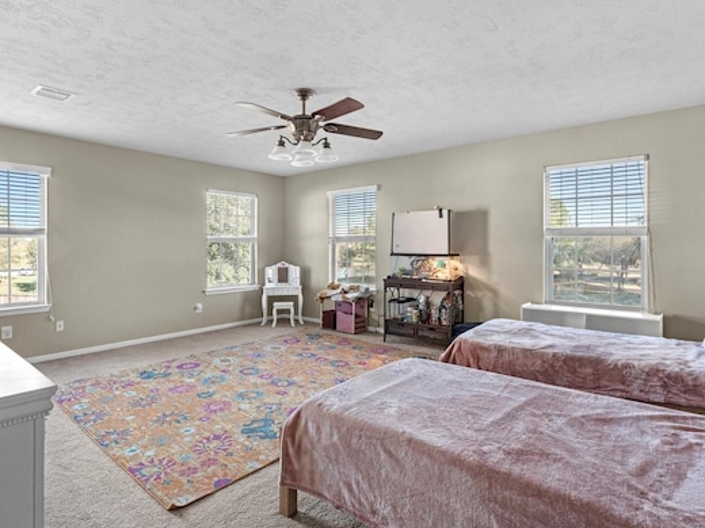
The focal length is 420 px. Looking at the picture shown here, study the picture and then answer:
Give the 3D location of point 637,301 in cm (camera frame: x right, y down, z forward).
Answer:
(291, 37, 433)

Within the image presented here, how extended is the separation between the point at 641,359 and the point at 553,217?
2.26 m

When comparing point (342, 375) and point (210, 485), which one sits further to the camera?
point (342, 375)

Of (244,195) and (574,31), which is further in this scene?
(244,195)

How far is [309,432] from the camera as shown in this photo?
6.68ft

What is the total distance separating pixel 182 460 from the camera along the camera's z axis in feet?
8.71

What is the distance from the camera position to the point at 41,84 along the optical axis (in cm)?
322

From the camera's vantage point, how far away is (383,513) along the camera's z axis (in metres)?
1.76

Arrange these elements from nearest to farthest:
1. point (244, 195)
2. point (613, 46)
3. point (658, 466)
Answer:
point (658, 466), point (613, 46), point (244, 195)

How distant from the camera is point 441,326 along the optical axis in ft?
17.2

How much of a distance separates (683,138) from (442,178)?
8.31ft

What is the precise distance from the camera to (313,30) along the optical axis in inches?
96.6

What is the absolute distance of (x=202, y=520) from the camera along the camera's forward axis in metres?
2.11

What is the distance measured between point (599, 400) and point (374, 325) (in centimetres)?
439

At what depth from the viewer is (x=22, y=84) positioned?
127 inches

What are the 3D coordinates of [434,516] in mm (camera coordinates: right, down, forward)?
(305, 940, 1607)

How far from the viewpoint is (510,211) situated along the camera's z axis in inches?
198

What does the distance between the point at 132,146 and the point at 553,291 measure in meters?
5.45

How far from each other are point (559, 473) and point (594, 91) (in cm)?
325

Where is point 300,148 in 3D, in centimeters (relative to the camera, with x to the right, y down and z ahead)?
(-40, -90, 319)

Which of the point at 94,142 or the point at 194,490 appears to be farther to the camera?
the point at 94,142

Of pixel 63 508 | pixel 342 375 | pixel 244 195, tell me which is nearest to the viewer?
pixel 63 508

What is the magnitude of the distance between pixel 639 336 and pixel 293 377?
122 inches
